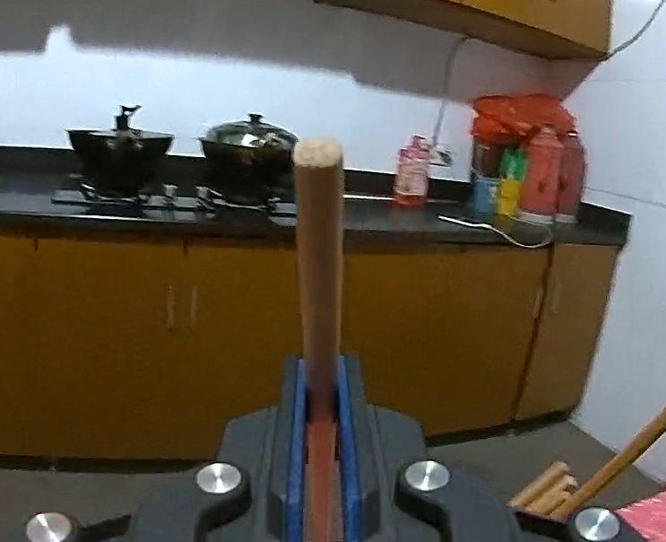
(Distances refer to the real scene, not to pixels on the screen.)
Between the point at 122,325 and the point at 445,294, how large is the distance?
0.93 m

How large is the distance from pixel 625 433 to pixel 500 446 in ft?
1.65

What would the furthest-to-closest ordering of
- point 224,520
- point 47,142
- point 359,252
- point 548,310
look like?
point 548,310
point 47,142
point 359,252
point 224,520

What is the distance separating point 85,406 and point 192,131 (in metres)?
0.97

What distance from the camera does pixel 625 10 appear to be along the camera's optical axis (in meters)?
1.78

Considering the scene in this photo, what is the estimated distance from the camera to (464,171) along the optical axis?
2.22 metres

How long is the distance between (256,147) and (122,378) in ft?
2.43

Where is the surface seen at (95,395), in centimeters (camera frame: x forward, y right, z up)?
(135.4, -63.1, -34.0)

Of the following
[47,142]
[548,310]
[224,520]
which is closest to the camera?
[224,520]

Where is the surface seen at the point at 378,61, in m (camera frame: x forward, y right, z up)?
(1.968, 0.175, 0.785)

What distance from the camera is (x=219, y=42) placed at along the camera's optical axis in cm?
175.0

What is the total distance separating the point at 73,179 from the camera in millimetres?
1568

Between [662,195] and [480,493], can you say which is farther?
[662,195]

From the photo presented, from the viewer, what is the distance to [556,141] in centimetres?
188.5

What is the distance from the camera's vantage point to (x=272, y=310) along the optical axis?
1.47 m

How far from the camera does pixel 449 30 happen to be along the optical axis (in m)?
2.00

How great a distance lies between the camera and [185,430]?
58.18 inches

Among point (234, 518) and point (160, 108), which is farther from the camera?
point (160, 108)

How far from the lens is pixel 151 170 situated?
4.884 ft

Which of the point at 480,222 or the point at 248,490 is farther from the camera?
the point at 480,222

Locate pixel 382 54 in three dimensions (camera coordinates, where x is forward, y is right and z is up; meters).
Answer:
(1.965, 0.190, 0.814)

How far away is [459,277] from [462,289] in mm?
41

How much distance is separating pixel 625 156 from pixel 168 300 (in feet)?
5.57
